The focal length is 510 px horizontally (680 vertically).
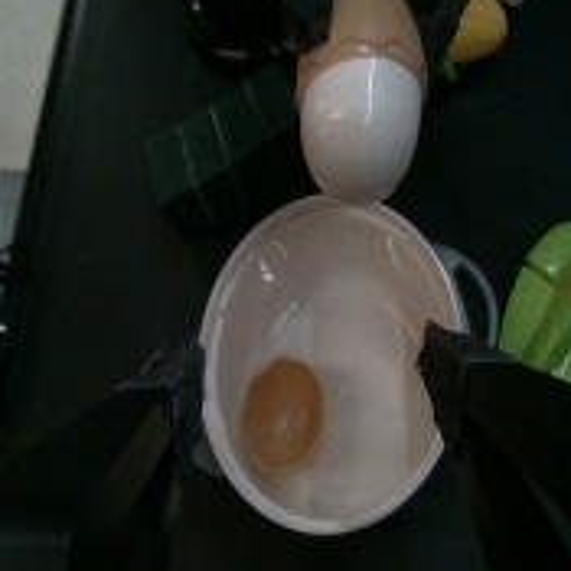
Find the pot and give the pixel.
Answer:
(393, 246)

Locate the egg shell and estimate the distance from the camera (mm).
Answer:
(363, 92), 148 mm

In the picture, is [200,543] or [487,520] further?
[200,543]

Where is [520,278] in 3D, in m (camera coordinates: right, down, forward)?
(0.110, -0.002, 0.239)

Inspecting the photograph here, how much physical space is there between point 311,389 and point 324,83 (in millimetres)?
112

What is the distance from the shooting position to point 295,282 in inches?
10.68

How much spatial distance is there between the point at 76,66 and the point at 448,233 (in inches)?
11.78

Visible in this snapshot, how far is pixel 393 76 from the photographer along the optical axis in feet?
0.488

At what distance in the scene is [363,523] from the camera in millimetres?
191

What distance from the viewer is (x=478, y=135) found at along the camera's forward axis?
1.007 ft

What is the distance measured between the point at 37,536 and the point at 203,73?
332 mm

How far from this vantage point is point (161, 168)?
0.292 meters

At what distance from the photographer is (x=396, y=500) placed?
19.2cm

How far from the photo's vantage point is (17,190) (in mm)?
368

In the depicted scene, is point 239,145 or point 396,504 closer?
point 396,504

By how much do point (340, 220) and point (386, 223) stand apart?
0.023 metres

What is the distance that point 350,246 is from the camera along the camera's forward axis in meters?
0.257

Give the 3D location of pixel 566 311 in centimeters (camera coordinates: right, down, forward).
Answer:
(12.2, 0.8, 22.0)

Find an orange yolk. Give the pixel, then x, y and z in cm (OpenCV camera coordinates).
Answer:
[288,416], at (0.1, 4.3, 22.7)

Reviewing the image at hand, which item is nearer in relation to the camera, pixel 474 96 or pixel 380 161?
pixel 380 161
